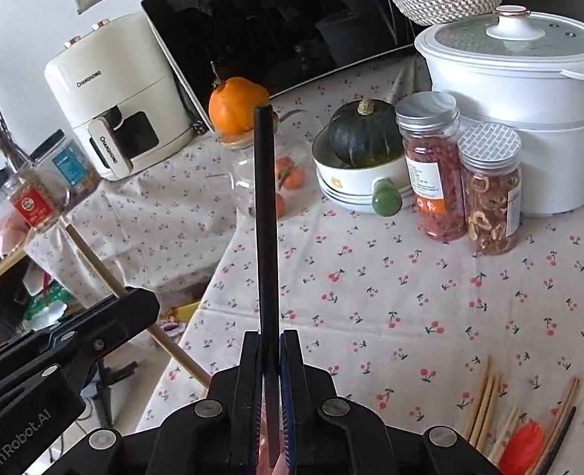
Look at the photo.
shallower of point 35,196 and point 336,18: Point 336,18
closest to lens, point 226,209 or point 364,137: Point 364,137
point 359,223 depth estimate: 412 mm
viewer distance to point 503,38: 254 mm
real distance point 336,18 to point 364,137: 240 mm
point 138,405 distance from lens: 710 mm
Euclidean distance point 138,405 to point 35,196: 546 mm
